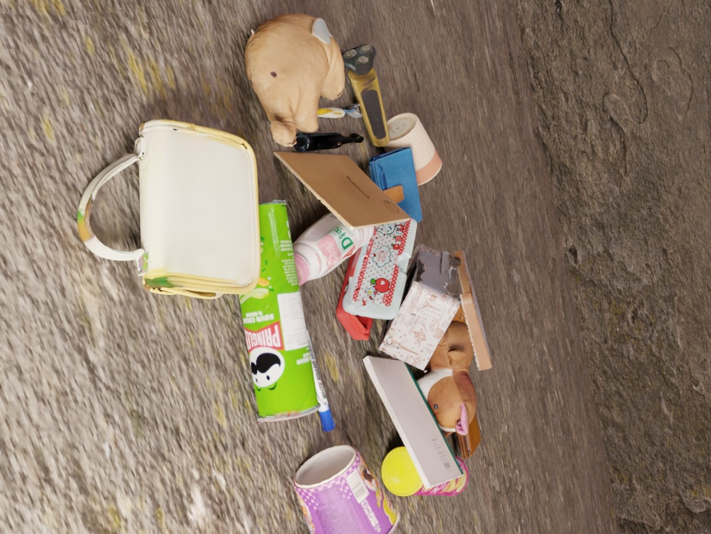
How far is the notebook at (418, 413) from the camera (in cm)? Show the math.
Edges: (382, 357), (444, 483)
Real span parallel to the image plane ≈ 21.5 cm
Apparent span = √((444 − 382)² + (483 − 357)²) = 140 px
Focal length ≈ 680 px
Distance = focal length × real span ÷ apparent span = 680 × 21.5 ÷ 140 = 104.4 cm
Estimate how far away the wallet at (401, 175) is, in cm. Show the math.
Edges: (404, 147), (417, 221)
Real span parallel to the image plane ≈ 12.6 cm
Apparent span = √((417 − 404)² + (221 − 147)²) = 75 px
Distance = focal length × real span ÷ apparent span = 680 × 12.6 ÷ 75 = 114.2 cm
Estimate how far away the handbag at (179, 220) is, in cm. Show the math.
Edges: (77, 208), (259, 209)
Real span parallel to the image plane ≈ 17.2 cm
Apparent span = √((259 − 77)² + (209 − 208)²) = 182 px
Distance = focal length × real span ÷ apparent span = 680 × 17.2 ÷ 182 = 64.3 cm
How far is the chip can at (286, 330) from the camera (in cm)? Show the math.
Edges: (279, 201), (328, 431)
Real span parallel to the image plane ≈ 26.2 cm
Apparent span = √((328 − 279)² + (431 − 201)²) = 235 px
Distance = focal length × real span ÷ apparent span = 680 × 26.2 ÷ 235 = 75.8 cm
